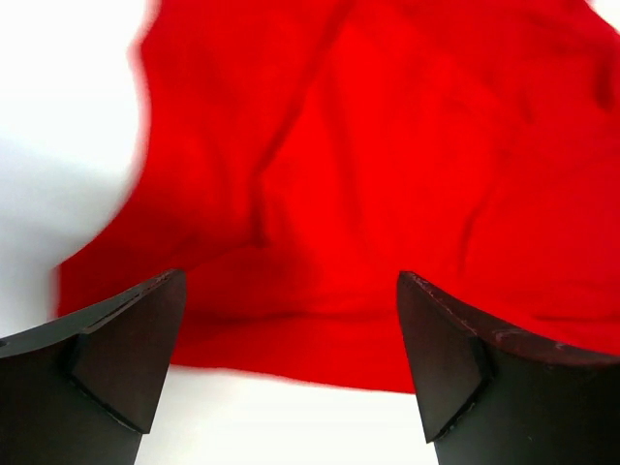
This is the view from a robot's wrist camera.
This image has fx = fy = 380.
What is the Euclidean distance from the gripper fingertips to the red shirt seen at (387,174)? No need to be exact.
About 0.13 m
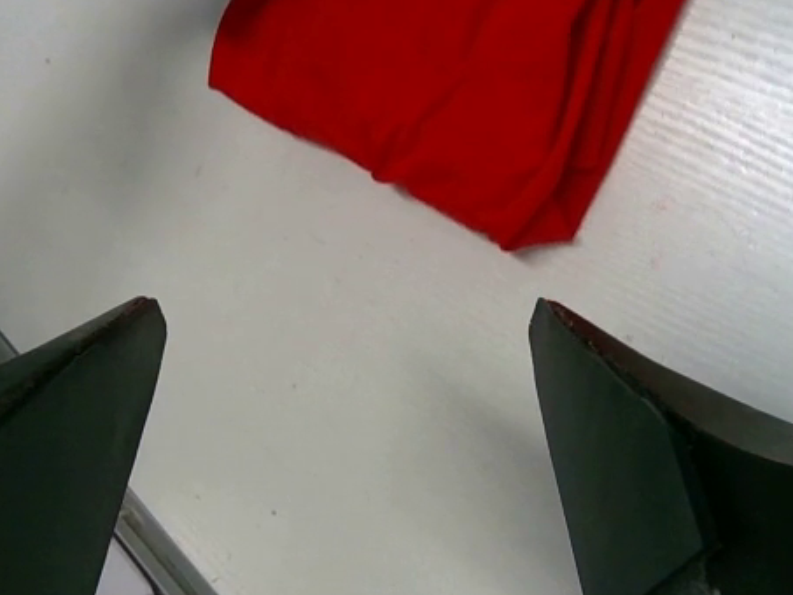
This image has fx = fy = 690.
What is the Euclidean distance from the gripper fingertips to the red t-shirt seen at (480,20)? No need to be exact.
About 0.18 m
